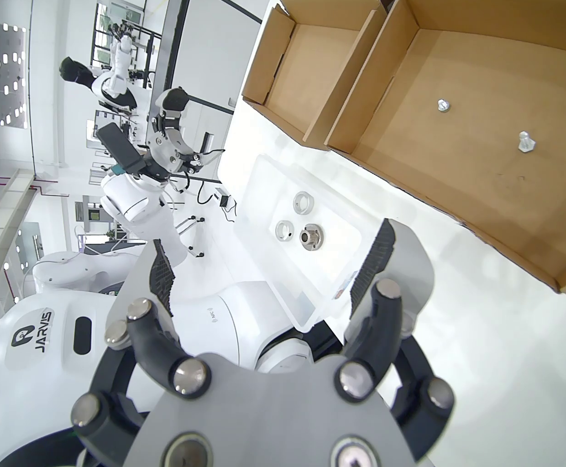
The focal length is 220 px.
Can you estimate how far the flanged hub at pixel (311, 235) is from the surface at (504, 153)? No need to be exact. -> ~30 cm
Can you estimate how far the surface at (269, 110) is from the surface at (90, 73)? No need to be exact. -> ~214 cm
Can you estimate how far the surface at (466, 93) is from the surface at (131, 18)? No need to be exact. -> ~628 cm
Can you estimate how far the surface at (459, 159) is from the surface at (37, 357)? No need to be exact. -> ~62 cm
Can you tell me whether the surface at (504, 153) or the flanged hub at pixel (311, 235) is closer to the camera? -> the surface at (504, 153)
